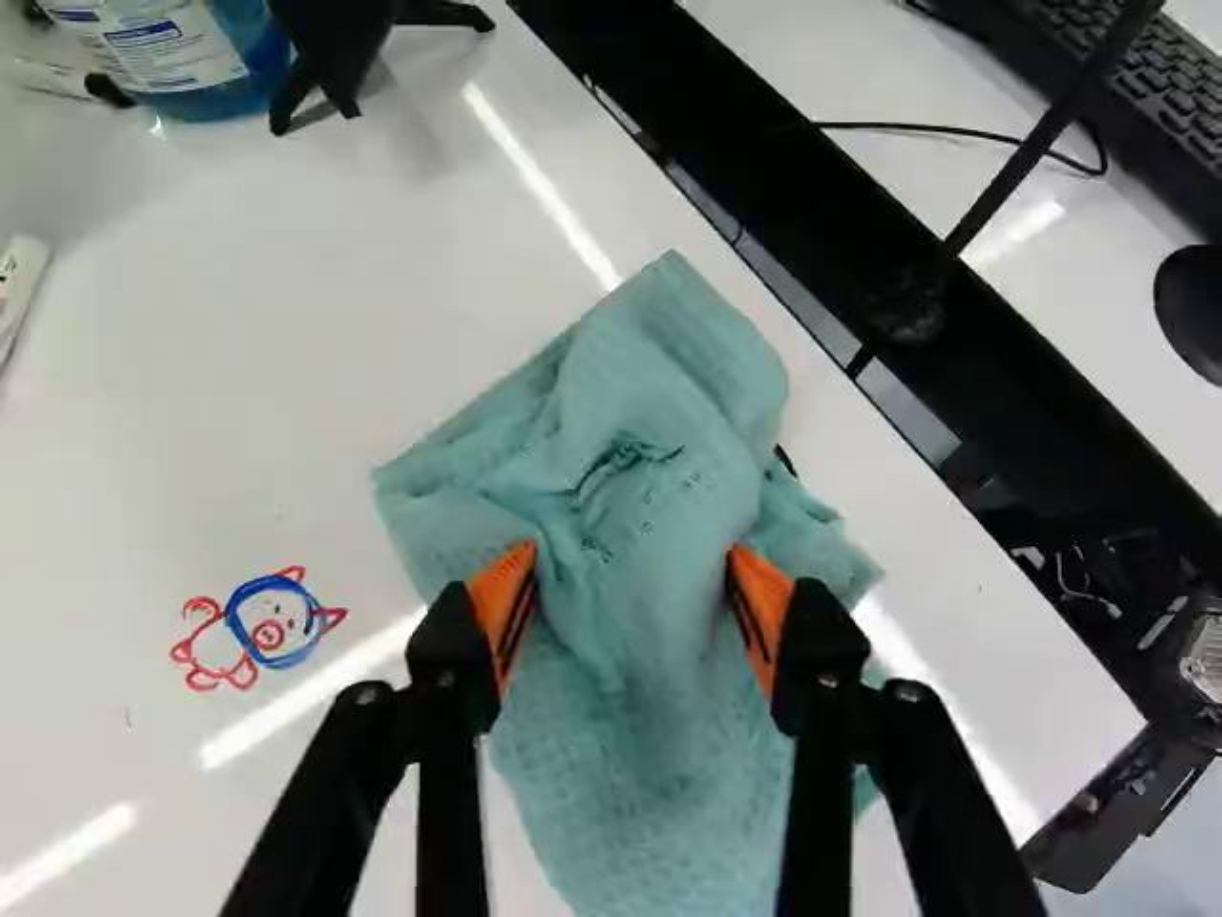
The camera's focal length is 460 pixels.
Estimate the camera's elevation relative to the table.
It's 8.4 inches up.
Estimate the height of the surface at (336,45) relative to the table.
Its height is 2.5 inches.
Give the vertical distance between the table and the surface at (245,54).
It's 1.1 inches up.
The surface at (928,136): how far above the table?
Its height is 0.0 inches.
